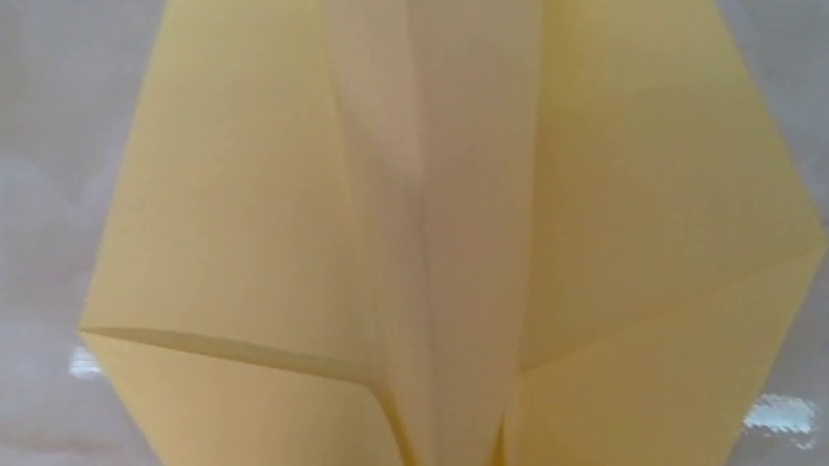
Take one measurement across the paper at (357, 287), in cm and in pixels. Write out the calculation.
Real size ≈ 13.0 cm
Opposite edges: (93, 287), (805, 287)
Apparent size = 805 − 93 = 712 px
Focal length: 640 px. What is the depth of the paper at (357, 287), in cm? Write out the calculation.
Depth = focal length × real size / apparent size = 640 × 13.0 / 712 = 11.7 cm
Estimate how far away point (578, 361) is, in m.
0.12
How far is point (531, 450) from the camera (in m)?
0.12
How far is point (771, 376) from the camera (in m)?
0.12
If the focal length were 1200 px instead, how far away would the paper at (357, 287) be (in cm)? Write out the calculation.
Depth = focal length × real size / apparent size = 1200 × 13.0 / 712 = 21.9 cm
